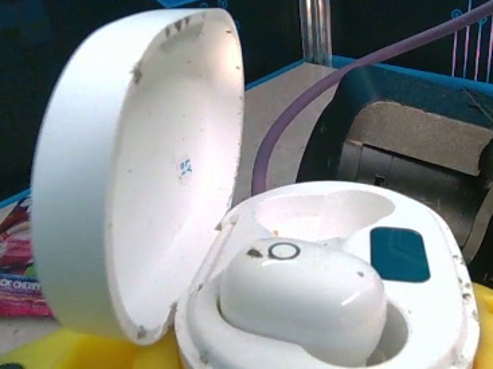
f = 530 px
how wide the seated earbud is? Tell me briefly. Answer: My estimate is 1.2 centimeters.
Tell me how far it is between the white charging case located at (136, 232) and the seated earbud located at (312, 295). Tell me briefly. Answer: 2.2 centimeters
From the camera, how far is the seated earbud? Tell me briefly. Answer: The depth is 5.9 centimeters.
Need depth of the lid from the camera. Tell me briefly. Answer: Estimated at 6.2 centimeters.
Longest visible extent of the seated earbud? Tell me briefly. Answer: Around 2.0 centimeters long.
